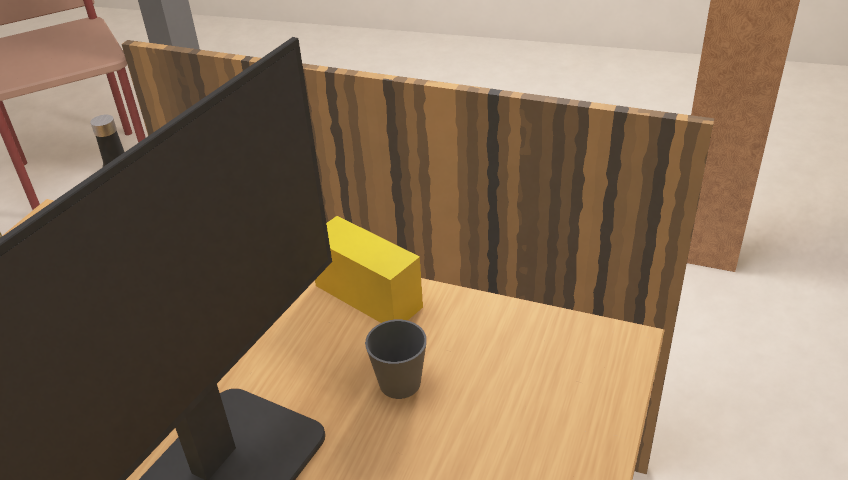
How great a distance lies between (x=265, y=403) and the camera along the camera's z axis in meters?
1.105

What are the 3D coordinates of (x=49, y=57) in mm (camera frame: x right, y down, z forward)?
(-1180, -575, 2642)

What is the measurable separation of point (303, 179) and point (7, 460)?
1.457 feet

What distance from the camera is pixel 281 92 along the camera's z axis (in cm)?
92.2

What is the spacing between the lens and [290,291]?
104.8 centimetres

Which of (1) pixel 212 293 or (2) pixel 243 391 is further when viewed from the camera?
(2) pixel 243 391

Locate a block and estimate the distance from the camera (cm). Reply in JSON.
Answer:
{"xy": [371, 273], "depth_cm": 117.6}

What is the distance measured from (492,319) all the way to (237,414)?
38.3cm

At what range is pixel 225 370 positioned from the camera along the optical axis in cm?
96.8

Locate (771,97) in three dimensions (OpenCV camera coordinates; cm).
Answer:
(84.3, -34.6, 203.5)

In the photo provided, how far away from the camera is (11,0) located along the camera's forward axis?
2722 millimetres

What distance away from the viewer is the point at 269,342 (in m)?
1.208

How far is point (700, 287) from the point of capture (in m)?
2.337

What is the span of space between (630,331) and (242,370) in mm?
549

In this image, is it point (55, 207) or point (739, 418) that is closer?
point (55, 207)

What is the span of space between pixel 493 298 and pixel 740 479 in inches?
37.04

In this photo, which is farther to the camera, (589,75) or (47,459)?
(589,75)

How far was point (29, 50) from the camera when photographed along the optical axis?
2.691 meters
